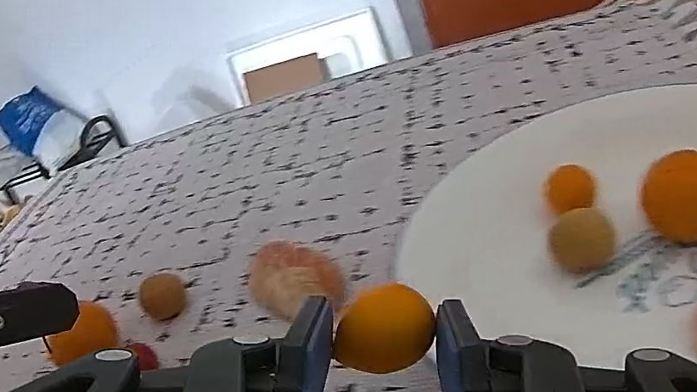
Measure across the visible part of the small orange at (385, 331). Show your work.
Actual span ≈ 1.8 cm
Edges: (385, 284), (385, 373)
Span in the image = 373 - 284 = 89 px
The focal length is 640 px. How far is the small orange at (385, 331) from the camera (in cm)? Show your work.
Depth = focal length × actual span / span in the image = 640 × 1.8 / 89 = 12.9 cm
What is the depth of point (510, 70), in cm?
47.1
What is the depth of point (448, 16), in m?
0.732
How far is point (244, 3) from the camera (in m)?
1.794
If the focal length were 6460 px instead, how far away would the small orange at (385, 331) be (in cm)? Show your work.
Depth = focal length × actual span / span in the image = 6460 × 1.8 / 89 = 130.7 cm
